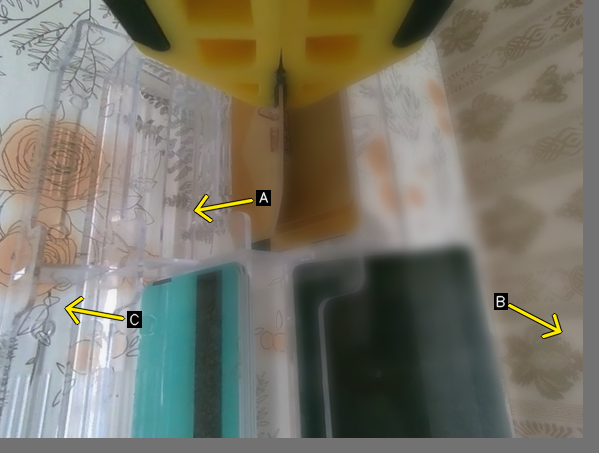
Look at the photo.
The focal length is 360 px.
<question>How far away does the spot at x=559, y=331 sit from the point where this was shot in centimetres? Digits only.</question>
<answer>34.0</answer>
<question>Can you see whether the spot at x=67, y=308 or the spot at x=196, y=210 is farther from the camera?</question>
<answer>spot at x=196, y=210</answer>
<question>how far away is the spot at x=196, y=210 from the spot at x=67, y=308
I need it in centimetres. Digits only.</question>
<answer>7.2</answer>
